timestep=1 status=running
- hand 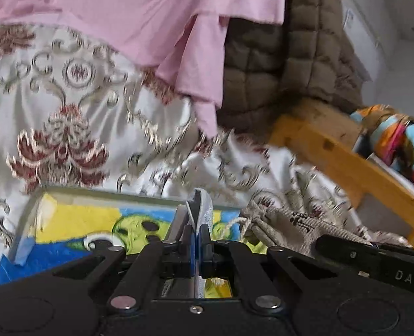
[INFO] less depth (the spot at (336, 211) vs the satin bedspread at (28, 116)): The satin bedspread at (28, 116).
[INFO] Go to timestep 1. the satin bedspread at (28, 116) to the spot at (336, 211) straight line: 55.5 centimeters.
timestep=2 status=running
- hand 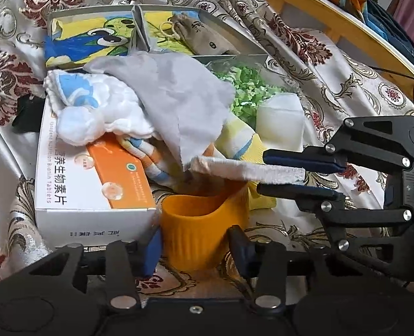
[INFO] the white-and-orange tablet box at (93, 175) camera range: 14.6 centimeters.
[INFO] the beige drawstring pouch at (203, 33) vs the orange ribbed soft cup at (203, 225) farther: The beige drawstring pouch.
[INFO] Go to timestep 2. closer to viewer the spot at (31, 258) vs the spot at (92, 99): The spot at (31, 258).
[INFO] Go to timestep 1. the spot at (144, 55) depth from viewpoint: 74.1 centimeters.
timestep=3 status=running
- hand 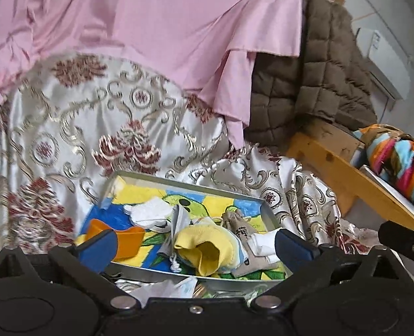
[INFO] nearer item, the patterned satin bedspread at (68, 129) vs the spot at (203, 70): The patterned satin bedspread at (68, 129).
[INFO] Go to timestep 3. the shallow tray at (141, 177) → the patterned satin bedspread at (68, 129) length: 19.7 centimeters.
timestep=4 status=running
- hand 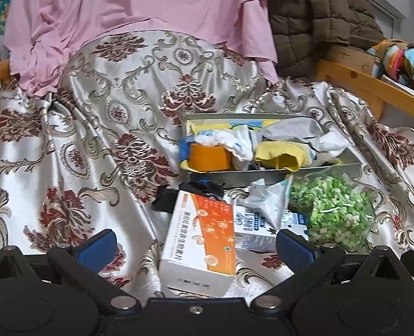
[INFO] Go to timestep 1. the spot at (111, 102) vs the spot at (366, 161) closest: The spot at (111, 102).
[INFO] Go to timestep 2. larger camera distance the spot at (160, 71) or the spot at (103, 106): The spot at (160, 71).
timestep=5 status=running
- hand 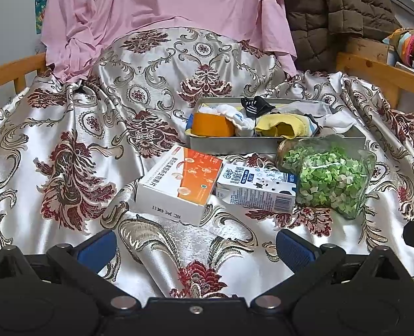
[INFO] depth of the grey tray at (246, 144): 43.7 centimeters.
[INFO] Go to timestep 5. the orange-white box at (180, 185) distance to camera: 27.6 centimeters.
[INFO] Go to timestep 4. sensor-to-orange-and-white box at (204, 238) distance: 26.4 centimeters.
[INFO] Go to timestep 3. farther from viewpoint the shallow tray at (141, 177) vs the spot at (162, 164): The spot at (162, 164).
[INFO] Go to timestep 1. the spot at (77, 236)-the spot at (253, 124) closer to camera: The spot at (77, 236).
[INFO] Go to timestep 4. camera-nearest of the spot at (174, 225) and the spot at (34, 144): The spot at (174, 225).
